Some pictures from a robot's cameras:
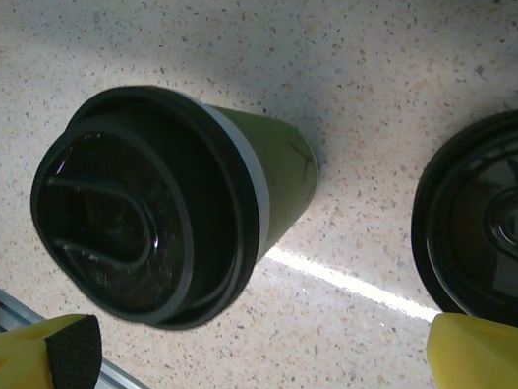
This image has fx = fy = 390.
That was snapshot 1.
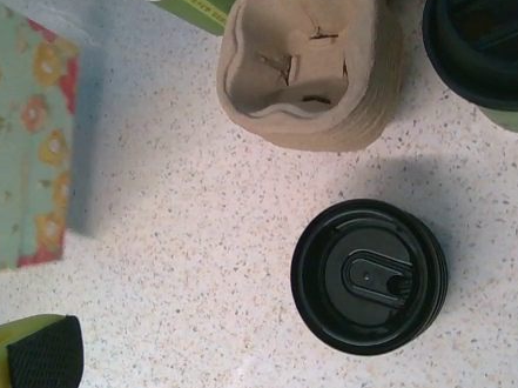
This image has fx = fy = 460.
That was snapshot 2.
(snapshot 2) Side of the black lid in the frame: right.
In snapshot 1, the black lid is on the left.
